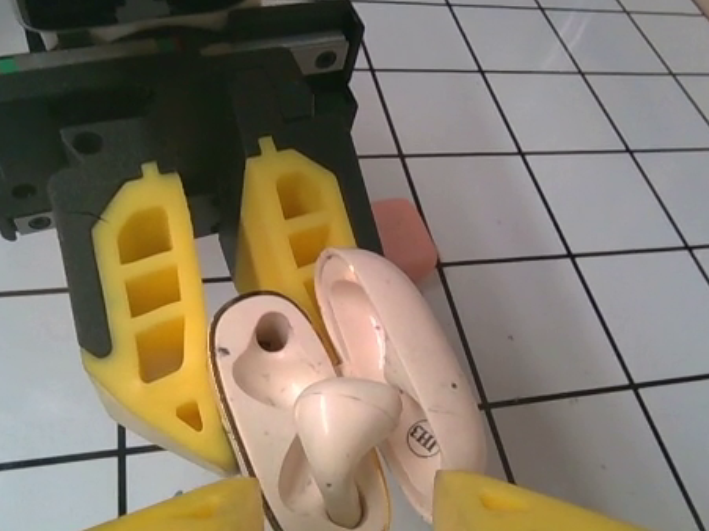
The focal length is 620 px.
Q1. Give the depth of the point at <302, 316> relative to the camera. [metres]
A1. It's 0.12 m away.

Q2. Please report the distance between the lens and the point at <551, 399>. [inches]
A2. Depth: 15 in.

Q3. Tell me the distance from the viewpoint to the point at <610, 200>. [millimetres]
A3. It's 481 mm away.

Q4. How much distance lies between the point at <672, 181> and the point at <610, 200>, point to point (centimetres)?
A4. I'd say 7 cm.

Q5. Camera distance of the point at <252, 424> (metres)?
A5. Around 0.11 m.

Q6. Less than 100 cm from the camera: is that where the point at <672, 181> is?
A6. Yes.

